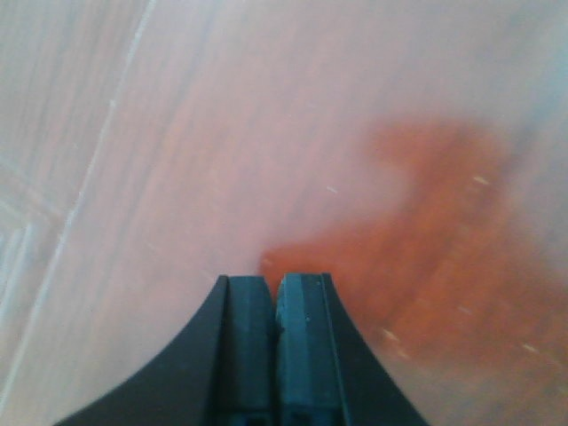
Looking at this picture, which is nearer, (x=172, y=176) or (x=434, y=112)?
(x=434, y=112)

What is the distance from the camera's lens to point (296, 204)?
0.427 feet

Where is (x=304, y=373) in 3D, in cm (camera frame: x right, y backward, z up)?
(0.5, -7.7, -3.2)

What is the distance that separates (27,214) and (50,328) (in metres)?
0.047

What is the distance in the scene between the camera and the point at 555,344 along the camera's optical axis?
109mm

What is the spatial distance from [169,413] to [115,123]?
4.29 inches

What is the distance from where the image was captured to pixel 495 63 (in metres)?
0.108

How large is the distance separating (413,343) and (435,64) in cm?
7.6

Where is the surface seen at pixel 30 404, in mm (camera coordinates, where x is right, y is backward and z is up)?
(-100, -181, -87)

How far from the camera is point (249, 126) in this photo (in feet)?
0.433

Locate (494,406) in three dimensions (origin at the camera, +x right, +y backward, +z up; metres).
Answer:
(0.059, -0.117, -0.057)

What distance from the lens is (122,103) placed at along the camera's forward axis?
145 millimetres

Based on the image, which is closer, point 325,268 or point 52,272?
point 325,268

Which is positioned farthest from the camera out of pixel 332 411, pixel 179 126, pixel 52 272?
pixel 52 272

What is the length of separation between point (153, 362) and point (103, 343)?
0.103 metres

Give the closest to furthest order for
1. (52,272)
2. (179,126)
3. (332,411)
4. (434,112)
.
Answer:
(332,411) → (434,112) → (179,126) → (52,272)

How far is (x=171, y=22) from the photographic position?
0.134 m

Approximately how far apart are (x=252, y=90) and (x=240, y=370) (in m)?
0.080

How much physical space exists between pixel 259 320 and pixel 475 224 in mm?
62

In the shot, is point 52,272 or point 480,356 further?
point 52,272

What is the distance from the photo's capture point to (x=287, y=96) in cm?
12.6

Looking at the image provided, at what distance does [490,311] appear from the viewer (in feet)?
0.382

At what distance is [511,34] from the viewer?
105 millimetres
